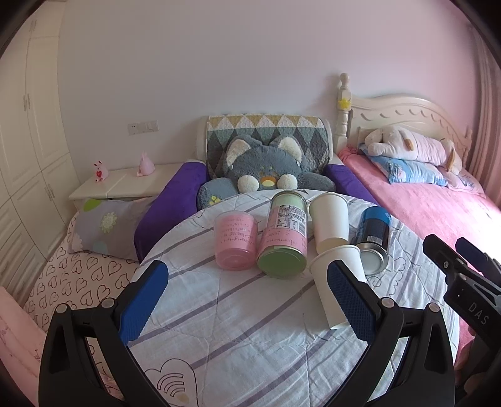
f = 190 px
### Before the grasp: does the pink cup fit within a 2.9 centimeters grip aperture?
a: Yes b: No
b: No

### What's the range from the camera to the grey plush cat?
a: 392.9 centimeters b: 237.6 centimeters c: 86.9 centimeters d: 143.7 centimeters
c: 86.9 centimeters

### Estimate the distance between the camera and the pink cup.
a: 4.8 centimeters b: 8.5 centimeters c: 15.0 centimeters d: 26.5 centimeters
d: 26.5 centimeters

### Determine the length of the pink cup.
a: 39.3 centimeters b: 84.0 centimeters c: 18.4 centimeters d: 8.6 centimeters
d: 8.6 centimeters

